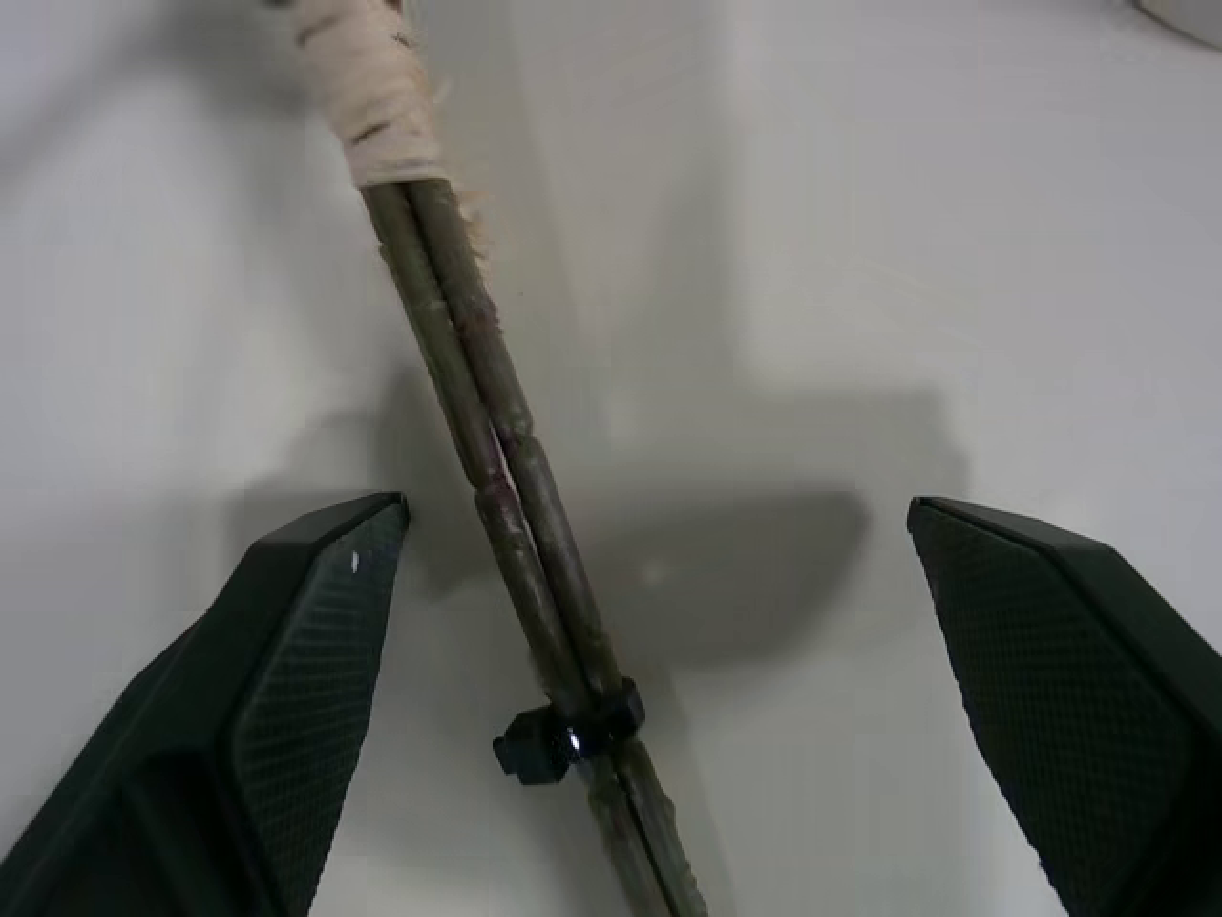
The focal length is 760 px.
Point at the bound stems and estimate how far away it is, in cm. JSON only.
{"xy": [501, 480], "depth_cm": 8.7}
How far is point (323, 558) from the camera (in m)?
0.07
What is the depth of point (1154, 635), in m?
0.07
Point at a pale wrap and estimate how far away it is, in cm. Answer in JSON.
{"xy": [384, 98], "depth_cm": 8.1}
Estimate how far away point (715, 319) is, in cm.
10.9
